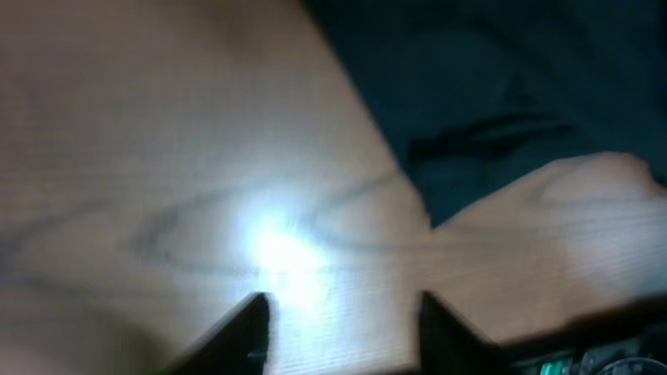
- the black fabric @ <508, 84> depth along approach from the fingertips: 0.186 m
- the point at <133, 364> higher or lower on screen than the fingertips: Lower
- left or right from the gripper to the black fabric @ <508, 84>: Right
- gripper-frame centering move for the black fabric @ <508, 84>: Right: 0.127 m / up: 0.031 m
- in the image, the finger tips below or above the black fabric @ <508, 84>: Below
